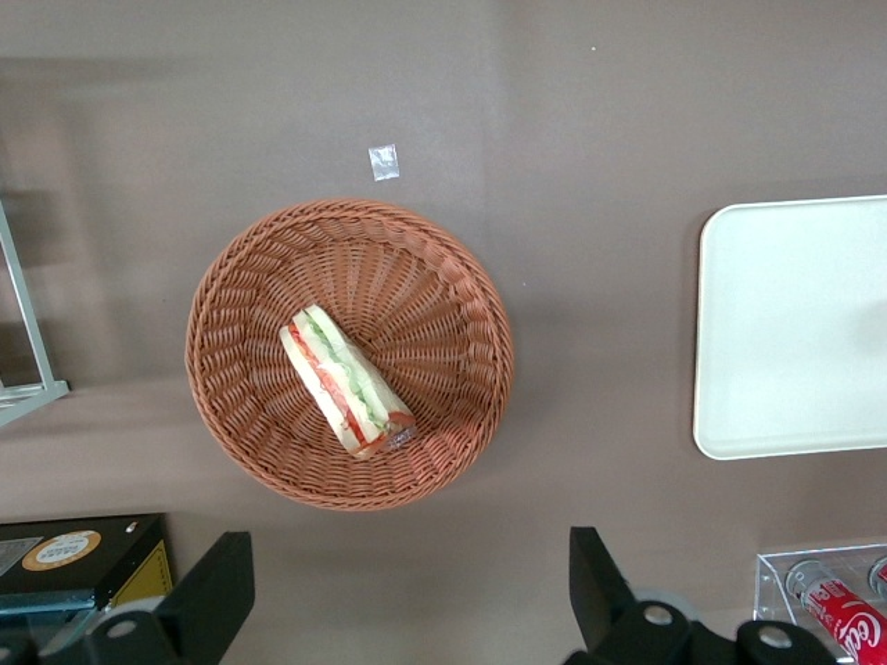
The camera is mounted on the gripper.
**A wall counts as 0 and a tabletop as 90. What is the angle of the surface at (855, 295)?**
Approximately 90°

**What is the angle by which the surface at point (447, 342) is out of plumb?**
Approximately 89°

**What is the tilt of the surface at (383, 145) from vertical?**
Approximately 90°

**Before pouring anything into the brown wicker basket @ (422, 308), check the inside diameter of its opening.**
Approximately 27.3 centimeters

